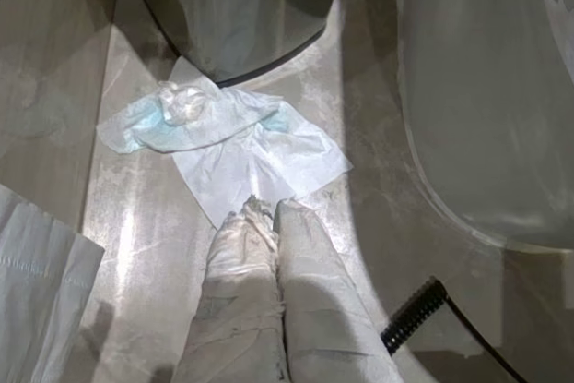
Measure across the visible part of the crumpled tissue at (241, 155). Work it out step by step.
Actual size ≈ 20.8 cm
Opposite edges: (153, 93), (302, 199)
Apparent size = √((302 - 153)² + (199 - 93)²) = 183 px
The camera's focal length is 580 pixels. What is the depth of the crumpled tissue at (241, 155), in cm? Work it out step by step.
Depth = focal length × actual size / apparent size = 580 × 20.8 / 183 = 65.9 cm
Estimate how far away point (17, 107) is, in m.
0.460
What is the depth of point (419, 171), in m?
0.664
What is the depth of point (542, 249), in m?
0.655
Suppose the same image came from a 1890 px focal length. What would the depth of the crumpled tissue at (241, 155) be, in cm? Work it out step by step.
Depth = focal length × actual size / apparent size = 1890 × 20.8 / 183 = 214.8 cm
